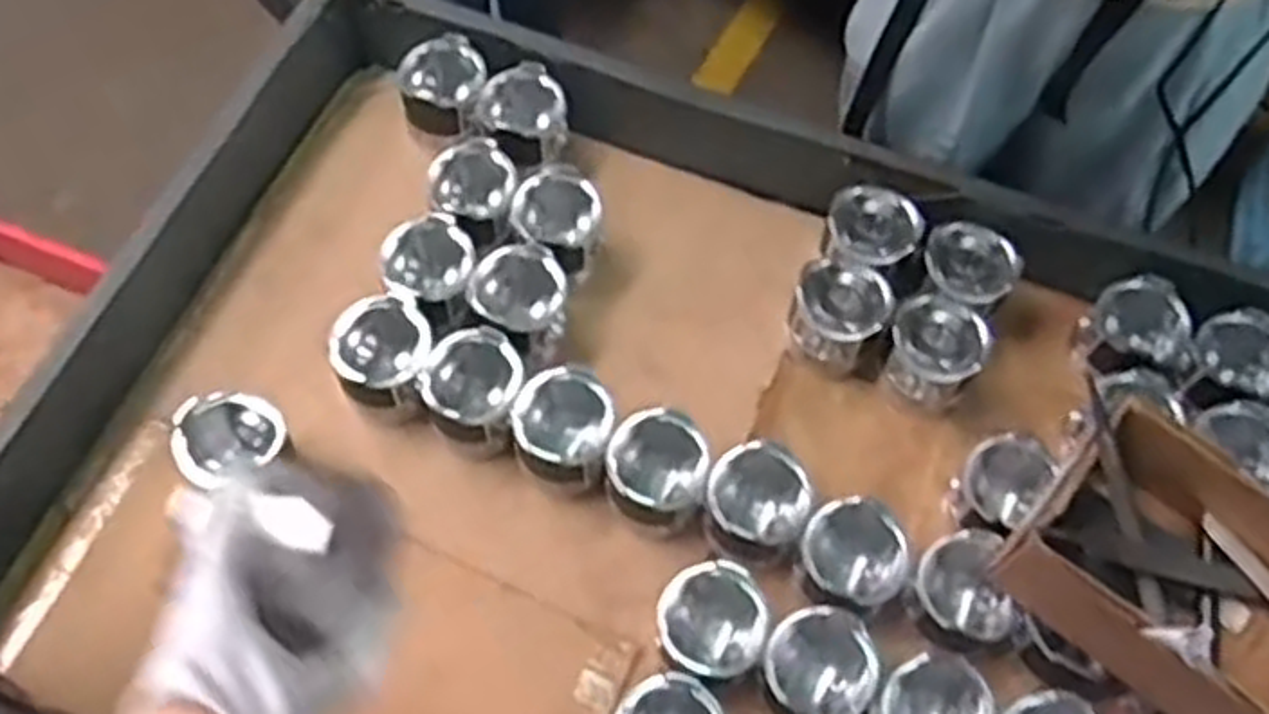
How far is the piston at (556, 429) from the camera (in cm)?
93.4
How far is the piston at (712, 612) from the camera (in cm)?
86.6
